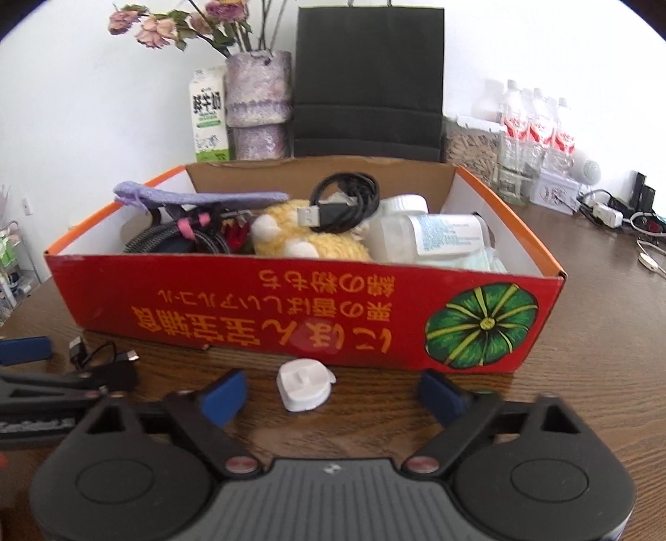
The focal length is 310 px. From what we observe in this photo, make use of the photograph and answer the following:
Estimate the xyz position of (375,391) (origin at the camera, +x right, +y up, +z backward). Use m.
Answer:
(0.022, -0.048, -0.158)

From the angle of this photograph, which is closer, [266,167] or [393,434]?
[393,434]

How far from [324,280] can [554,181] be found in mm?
523

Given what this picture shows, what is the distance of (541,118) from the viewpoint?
0.42 m

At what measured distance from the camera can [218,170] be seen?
1.069 feet

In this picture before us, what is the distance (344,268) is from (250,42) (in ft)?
1.73

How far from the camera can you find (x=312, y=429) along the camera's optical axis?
0.459 ft

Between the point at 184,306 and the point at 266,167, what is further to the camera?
the point at 266,167

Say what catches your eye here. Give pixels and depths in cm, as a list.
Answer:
- white adapter (305,385): 15.0 cm

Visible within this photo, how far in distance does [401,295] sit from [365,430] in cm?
6.7

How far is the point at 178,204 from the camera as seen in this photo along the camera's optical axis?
198 millimetres

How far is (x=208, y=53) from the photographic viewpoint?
1.574 ft

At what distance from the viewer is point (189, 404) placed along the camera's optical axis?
0.08 meters

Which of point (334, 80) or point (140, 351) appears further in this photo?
point (334, 80)

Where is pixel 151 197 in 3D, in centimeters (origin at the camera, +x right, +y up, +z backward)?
(-13.3, 7.5, -18.9)

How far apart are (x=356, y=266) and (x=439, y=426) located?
89mm

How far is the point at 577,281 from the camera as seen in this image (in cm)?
24.9

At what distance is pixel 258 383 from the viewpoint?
16.2 centimetres
